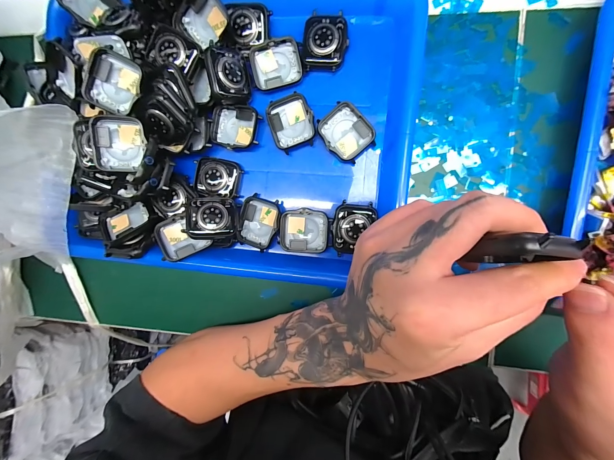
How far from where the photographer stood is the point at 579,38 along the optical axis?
21.0 centimetres

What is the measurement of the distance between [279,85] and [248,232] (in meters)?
0.137

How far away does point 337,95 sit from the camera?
23.7cm

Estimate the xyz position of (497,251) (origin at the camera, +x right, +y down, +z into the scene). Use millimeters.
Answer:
(77, 9, 108)

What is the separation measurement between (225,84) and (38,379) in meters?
0.913

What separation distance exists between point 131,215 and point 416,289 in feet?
0.836

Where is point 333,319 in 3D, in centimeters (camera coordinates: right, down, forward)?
(1.7, 5.9, 17.5)

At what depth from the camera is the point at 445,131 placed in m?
0.228

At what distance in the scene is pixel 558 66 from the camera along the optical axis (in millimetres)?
214

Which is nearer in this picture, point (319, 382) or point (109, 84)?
point (319, 382)

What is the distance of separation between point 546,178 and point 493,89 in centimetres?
8.6

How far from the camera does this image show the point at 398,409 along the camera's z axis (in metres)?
0.280

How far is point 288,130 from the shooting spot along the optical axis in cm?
24.0

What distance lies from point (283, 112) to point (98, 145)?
0.152 meters

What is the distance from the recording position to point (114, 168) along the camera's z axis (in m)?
0.215

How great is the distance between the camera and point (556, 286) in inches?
4.38

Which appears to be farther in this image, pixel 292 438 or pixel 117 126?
pixel 292 438

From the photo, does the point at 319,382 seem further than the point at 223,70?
No

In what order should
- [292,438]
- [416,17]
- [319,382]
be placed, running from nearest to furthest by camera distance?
[319,382] < [416,17] < [292,438]

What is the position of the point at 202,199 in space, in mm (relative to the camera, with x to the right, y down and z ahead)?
(-92, -27, 233)

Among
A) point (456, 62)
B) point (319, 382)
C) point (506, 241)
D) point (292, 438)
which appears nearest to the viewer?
point (506, 241)

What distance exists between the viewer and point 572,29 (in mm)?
212

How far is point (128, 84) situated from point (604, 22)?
355 millimetres
